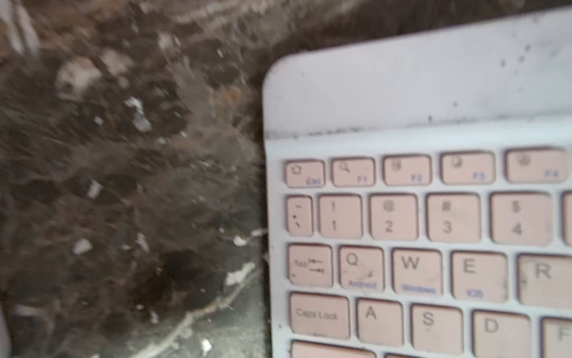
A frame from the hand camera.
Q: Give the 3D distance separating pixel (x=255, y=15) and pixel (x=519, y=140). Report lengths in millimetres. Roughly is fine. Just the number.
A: 96
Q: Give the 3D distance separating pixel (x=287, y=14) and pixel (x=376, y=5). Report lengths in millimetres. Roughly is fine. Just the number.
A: 39
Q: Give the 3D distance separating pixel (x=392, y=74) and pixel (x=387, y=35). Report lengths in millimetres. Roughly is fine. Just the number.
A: 49
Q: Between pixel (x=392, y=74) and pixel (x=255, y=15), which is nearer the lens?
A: pixel (x=392, y=74)
